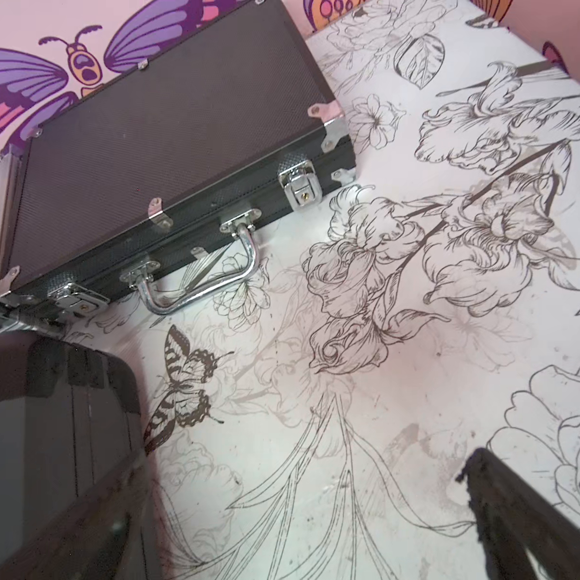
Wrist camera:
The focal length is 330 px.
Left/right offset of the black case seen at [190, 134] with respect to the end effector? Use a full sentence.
The left-right offset of the black case seen at [190, 134] with respect to the end effector is 95 millimeters left.
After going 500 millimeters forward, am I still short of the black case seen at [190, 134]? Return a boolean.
False
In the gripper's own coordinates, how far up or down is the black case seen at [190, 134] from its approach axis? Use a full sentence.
The gripper's vertical error to the black case seen at [190, 134], expressed in its own frame, is 72 millimeters up.
